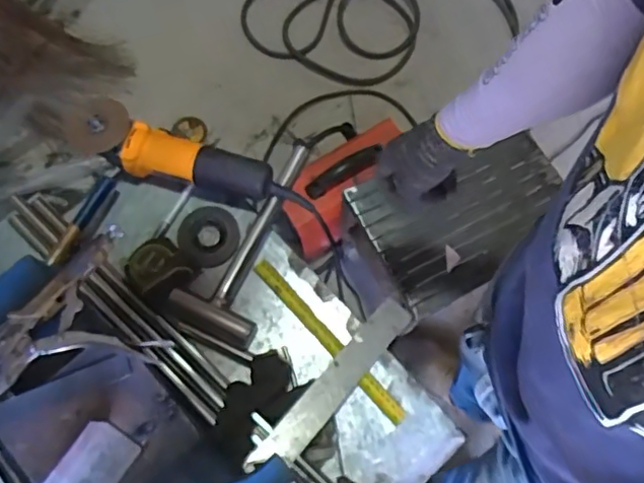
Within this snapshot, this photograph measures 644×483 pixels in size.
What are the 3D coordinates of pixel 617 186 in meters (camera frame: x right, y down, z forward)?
(0.156, -0.029, 0.320)

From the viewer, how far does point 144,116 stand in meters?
1.56

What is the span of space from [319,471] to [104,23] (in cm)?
130.5

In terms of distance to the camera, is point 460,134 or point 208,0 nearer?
point 460,134

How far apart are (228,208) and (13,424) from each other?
1.291ft

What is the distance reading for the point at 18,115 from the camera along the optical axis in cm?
144.8

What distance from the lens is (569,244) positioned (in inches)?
14.53

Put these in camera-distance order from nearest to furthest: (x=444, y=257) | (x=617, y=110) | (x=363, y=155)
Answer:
1. (x=617, y=110)
2. (x=444, y=257)
3. (x=363, y=155)

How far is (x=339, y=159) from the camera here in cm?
129.3

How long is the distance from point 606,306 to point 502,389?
0.764 feet

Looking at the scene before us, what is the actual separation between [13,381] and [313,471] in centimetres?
35.6

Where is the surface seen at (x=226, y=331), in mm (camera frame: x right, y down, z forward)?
(-126, 119, 799)

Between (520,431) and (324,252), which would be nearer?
(520,431)

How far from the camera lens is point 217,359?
799mm

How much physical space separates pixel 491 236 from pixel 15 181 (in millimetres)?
1090

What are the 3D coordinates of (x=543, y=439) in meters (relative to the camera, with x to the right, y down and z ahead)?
(0.185, 0.166, 0.506)

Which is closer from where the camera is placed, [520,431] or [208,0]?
[520,431]

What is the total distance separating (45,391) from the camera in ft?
2.00

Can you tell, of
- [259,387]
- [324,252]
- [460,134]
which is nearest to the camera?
[460,134]

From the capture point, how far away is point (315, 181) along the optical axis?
122.3 cm

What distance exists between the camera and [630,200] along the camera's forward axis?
0.31m

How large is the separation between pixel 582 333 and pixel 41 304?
538mm

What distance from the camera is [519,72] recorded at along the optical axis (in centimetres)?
51.3
